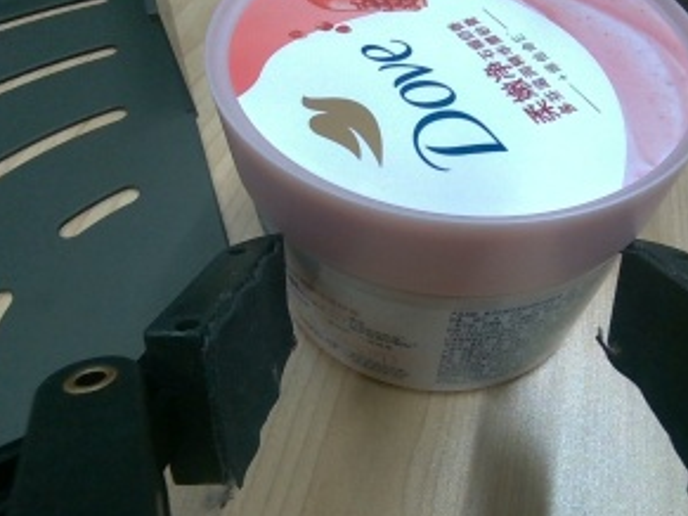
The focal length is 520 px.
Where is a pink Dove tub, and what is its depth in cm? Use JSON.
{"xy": [469, 112], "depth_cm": 7.9}
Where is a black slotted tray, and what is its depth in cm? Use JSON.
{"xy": [93, 285], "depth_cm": 14.4}
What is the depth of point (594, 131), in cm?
7.8
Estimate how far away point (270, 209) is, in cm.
8.5
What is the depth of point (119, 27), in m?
0.213
